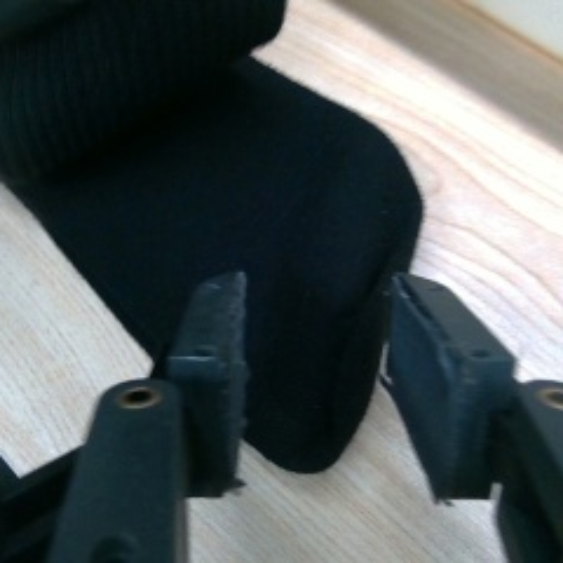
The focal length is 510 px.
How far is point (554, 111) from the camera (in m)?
0.148
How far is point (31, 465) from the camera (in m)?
0.129
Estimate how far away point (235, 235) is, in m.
0.130
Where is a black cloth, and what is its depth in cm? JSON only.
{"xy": [242, 179], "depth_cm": 13.8}
